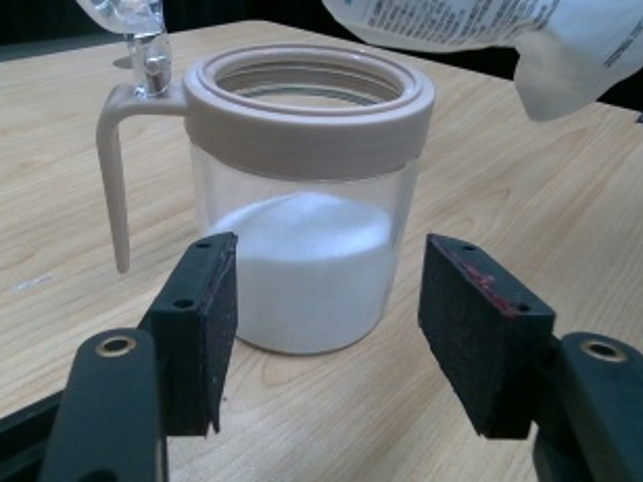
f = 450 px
The downward-curving handle seen at column 115, row 170 — depth (millimeters)? A rough figure will do.
~144 millimeters

Using depth, how far is the downward-curving handle seen at column 115, row 170 from the jar seen at column 303, row 203 (millimeters)? A rough figure will do.
~65 millimeters

Taking depth into account, what's the distance between the point at column 328, row 324 and the point at column 573, row 190 (millimeters)? A rough figure will do.
~212 millimeters

is the camera less than 79 millimeters away from the point at column 328, row 324
nope

Give me the depth of the jar seen at column 303, row 203. (Unit: millimeters) A rough figure will do.
~132 millimeters

Estimate depth: the point at column 573, row 190. (Unit: millimeters) A rough figure will do.
~295 millimeters

